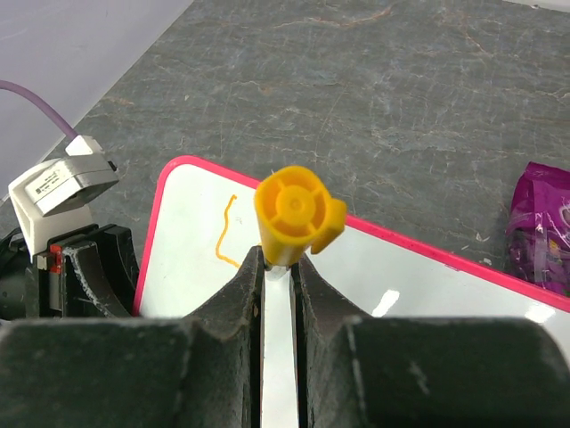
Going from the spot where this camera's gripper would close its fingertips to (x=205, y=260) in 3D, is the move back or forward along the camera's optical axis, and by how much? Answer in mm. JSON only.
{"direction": "forward", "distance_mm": 81}

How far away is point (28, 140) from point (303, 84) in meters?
0.472

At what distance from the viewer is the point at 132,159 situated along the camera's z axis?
49.9cm

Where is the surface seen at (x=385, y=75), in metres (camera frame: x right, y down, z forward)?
(0.135, -0.184, 0.459)

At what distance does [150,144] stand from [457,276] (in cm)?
45.3

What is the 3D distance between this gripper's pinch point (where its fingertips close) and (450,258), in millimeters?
88

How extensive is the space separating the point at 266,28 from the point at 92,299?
48.6 cm

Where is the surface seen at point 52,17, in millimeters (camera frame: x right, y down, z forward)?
(-357, -305, 533)

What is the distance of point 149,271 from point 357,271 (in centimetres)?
15.2

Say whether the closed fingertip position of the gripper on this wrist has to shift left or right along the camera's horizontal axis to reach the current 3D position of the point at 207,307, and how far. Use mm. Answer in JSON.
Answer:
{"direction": "left", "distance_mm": 17}

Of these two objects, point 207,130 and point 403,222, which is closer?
point 403,222

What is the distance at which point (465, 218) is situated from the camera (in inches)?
14.10

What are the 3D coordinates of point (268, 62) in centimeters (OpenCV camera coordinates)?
(-2.2, -22.6, 51.8)

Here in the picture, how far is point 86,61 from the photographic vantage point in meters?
0.601

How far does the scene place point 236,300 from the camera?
0.091 metres

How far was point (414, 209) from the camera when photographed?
1.228 feet

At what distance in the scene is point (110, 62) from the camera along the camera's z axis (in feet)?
2.082

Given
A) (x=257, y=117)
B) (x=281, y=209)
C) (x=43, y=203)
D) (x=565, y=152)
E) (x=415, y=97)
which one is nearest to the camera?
(x=281, y=209)

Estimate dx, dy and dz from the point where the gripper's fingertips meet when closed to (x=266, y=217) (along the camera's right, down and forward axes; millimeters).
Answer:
(-1, -18, -84)

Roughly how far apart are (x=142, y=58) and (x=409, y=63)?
435 millimetres

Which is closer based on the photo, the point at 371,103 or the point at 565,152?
the point at 565,152

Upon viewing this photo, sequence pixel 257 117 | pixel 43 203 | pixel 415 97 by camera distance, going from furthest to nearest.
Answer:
1. pixel 257 117
2. pixel 415 97
3. pixel 43 203

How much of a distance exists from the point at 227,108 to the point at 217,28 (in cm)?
18.1

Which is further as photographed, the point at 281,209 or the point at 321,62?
the point at 321,62

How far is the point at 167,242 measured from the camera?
240 mm

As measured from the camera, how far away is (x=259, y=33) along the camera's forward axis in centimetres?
55.0

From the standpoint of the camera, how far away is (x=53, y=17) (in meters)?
0.534
